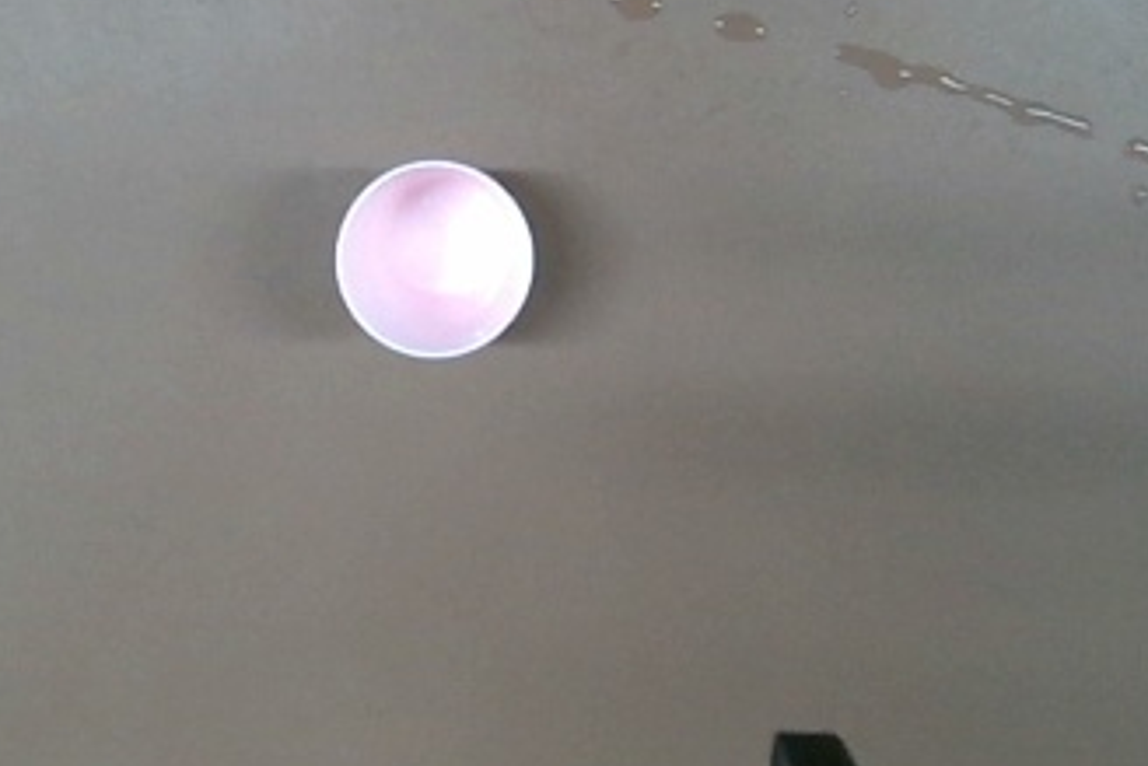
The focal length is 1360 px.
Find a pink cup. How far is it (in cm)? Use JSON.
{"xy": [439, 257], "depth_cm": 60.6}
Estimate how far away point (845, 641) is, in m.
0.633
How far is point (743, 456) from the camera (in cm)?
62.1
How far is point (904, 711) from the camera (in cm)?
63.8
